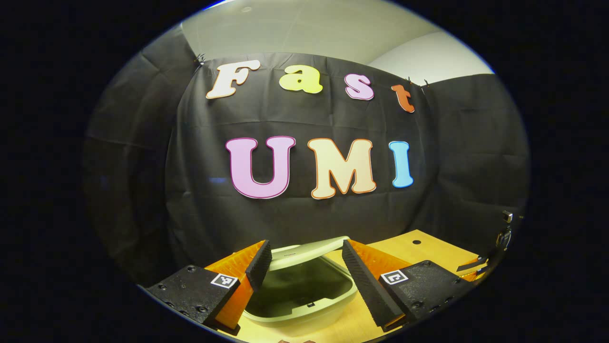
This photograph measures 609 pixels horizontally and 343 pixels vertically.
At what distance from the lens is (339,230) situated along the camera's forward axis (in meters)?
0.681

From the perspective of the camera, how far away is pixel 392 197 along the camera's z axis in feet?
2.362

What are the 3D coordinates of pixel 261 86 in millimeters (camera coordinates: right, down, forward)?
(-208, -478, 605)

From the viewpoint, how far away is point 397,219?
2.381 feet

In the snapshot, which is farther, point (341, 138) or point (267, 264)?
point (341, 138)

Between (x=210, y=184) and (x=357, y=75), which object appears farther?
(x=357, y=75)

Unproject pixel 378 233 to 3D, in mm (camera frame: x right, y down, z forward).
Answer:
(417, 384, 714)

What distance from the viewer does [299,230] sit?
65.3 centimetres

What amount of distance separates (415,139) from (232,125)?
1.048 m

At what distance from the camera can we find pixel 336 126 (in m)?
0.681

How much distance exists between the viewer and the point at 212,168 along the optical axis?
579 mm

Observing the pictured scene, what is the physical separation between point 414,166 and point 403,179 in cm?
13.9

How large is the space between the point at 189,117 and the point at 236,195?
508mm

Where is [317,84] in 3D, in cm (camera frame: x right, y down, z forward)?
(7.2, -52.9, 66.6)

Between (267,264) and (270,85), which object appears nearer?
(267,264)

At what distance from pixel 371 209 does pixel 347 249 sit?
0.670 m

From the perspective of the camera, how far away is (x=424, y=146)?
77.0 centimetres

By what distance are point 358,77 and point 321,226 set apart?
3.248 feet

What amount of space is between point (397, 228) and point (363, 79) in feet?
3.464

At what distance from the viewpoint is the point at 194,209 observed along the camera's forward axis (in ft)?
1.856

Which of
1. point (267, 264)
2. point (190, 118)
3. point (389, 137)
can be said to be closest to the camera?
point (267, 264)

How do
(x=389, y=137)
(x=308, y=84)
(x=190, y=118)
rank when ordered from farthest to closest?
(x=389, y=137), (x=308, y=84), (x=190, y=118)

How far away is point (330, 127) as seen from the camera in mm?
674
